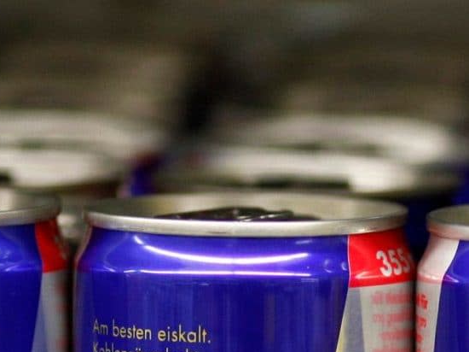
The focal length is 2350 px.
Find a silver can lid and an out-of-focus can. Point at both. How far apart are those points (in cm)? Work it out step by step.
Silver can lid: at (246, 214), depth: about 38.9 cm
Out-of-focus can: at (317, 179), depth: about 47.0 cm
Offset in the image plane: about 2.3 cm
Depth offset = 47.0 - 38.9 = 8.1 cm
Straight-line distance = sqrt(offset in the image plane^2 + depth offset^2) = sqrt(2.3^2 + 8.1^2) = 8.4 cm
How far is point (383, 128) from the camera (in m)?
0.570
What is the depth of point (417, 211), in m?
0.409
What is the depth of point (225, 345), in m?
0.355
